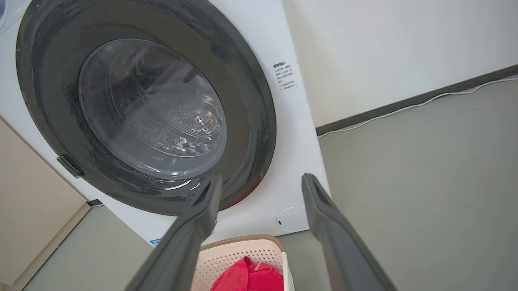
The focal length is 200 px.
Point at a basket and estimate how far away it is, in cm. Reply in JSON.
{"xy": [221, 253], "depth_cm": 49.5}
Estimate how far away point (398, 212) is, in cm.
54.0
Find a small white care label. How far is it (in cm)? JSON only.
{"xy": [285, 77], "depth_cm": 34.5}
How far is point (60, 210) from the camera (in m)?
1.075
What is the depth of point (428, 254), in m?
0.436
